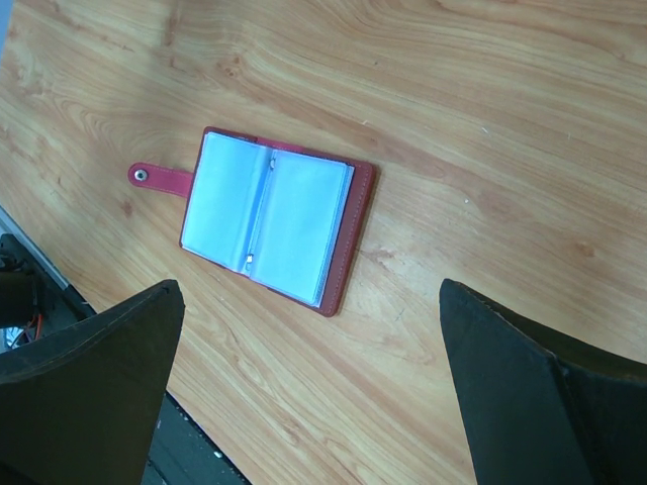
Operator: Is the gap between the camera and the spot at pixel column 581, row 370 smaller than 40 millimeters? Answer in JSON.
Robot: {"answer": false}
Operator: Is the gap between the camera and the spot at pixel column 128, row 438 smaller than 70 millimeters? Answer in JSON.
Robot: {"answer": false}
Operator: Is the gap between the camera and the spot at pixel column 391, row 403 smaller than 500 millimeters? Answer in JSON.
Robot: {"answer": true}
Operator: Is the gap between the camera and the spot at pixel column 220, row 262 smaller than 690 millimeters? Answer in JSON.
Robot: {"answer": true}
